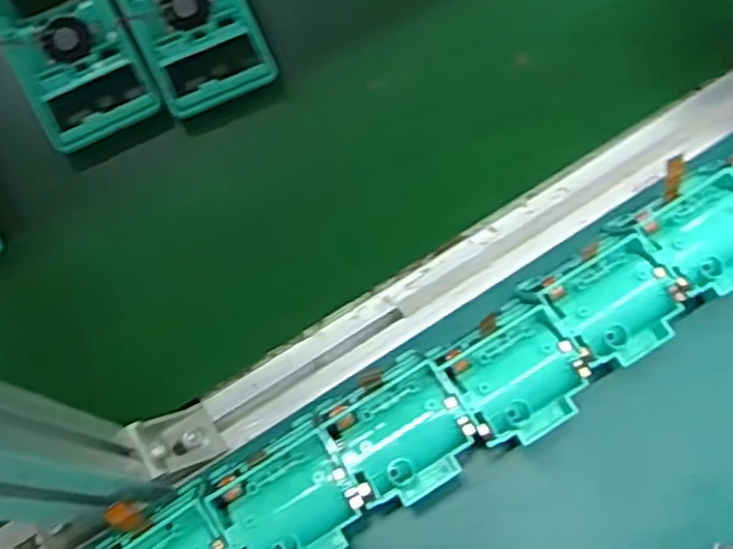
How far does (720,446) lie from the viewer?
1.485 ft

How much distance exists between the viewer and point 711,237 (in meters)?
0.45

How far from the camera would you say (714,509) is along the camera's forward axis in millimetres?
437

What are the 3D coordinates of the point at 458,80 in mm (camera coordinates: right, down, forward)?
(69, -144, 570)

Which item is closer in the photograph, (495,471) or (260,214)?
(495,471)

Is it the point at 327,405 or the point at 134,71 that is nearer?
the point at 327,405

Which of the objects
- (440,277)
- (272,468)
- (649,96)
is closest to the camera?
(272,468)

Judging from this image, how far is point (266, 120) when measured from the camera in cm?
59.3

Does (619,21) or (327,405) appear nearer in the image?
(327,405)

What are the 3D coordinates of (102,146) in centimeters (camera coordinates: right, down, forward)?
(-19.0, -9.2, 57.2)

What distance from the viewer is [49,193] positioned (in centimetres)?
55.9

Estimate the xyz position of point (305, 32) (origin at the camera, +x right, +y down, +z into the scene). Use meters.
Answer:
(-0.046, -0.185, 0.595)

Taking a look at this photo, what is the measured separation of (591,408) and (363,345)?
148 mm

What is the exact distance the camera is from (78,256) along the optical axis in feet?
1.86

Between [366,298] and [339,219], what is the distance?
12.1cm

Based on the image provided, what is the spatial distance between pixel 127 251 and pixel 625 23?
0.40 metres

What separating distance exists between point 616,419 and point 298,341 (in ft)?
0.68

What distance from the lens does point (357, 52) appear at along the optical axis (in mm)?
587

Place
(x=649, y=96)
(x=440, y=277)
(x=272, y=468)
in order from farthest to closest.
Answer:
(x=649, y=96)
(x=440, y=277)
(x=272, y=468)

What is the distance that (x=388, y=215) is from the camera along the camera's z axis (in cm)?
59.7

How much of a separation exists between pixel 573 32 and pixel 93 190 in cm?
36.5

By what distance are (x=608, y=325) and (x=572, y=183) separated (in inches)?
4.77

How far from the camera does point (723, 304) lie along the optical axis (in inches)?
18.86
